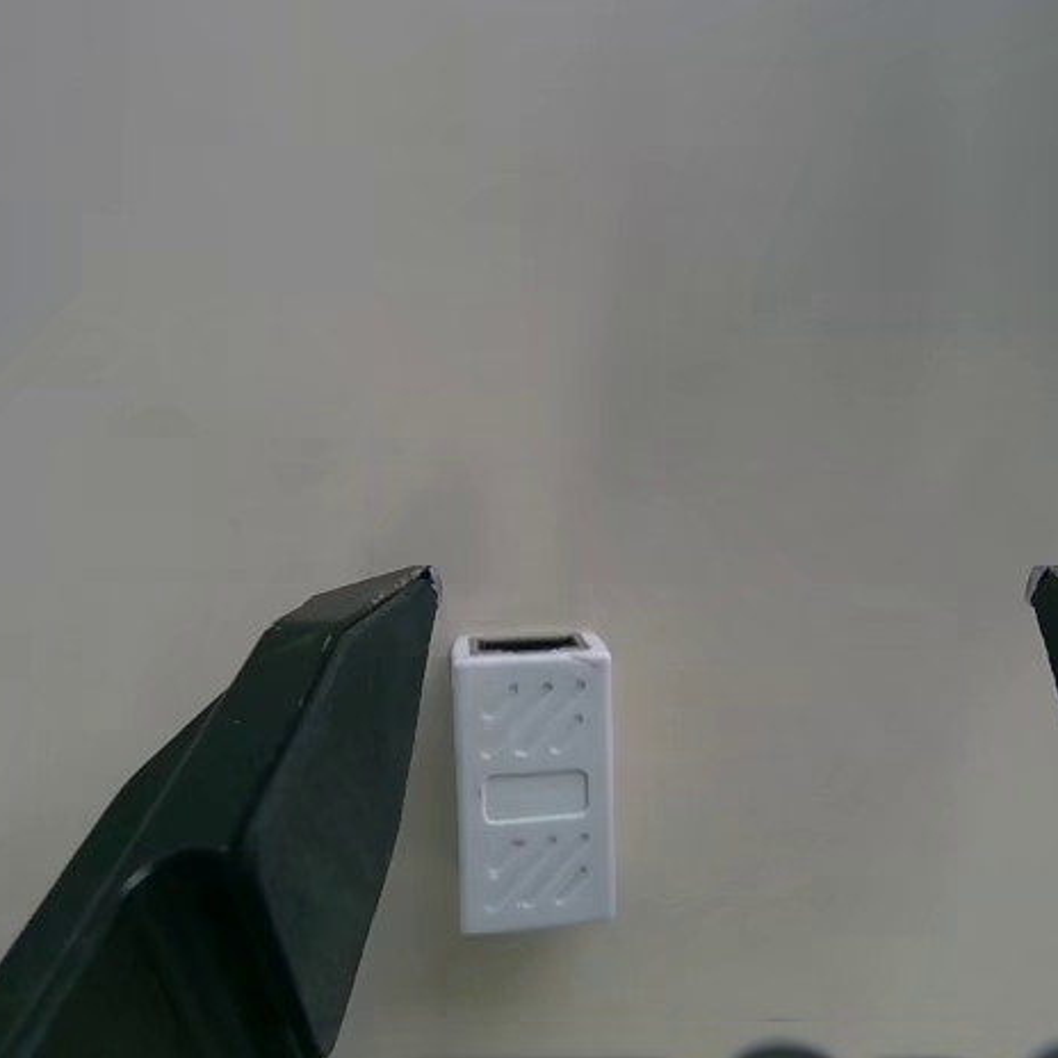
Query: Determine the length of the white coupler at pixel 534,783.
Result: About 3.8 cm.
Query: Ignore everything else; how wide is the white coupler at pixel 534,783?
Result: About 2.0 cm.
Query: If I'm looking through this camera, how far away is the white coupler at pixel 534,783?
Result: About 11.8 cm.
